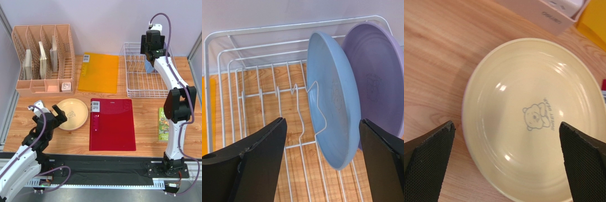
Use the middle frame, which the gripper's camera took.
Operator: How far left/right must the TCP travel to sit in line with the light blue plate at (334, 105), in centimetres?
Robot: 1.8 cm to the right
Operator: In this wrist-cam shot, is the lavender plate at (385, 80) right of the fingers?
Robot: yep
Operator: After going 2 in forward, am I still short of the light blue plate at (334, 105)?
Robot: yep
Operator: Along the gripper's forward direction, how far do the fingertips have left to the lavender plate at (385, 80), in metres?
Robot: 0.101 m
